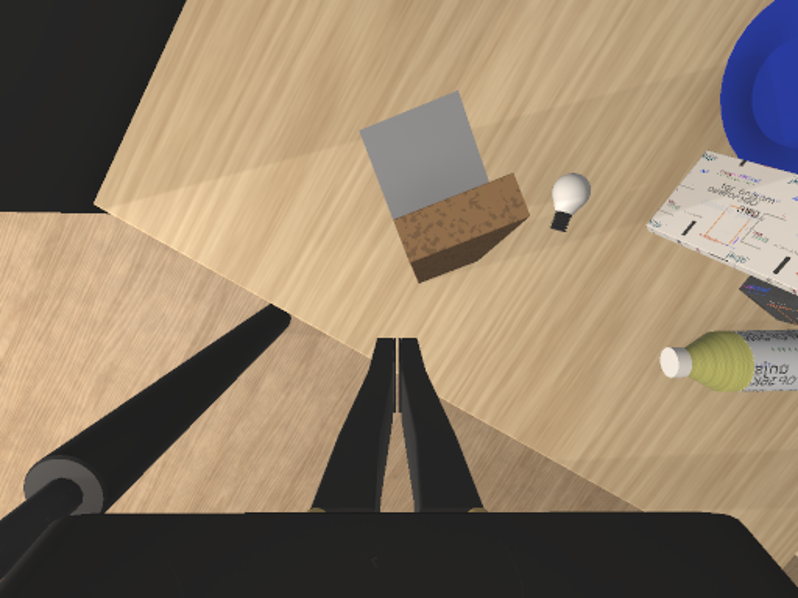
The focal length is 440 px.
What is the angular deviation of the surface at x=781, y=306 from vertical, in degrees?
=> 0 deg
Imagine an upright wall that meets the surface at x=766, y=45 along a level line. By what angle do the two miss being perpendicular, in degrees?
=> 20 deg
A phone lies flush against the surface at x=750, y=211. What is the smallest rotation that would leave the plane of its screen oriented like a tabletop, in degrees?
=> 51 deg
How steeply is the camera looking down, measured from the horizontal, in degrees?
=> 80 deg
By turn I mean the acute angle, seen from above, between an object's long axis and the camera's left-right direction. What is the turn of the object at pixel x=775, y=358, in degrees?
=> 1 deg
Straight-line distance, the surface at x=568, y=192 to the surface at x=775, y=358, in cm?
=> 25.0 centimetres
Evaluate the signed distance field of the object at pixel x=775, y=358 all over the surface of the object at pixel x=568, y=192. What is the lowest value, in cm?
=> 15.7 centimetres
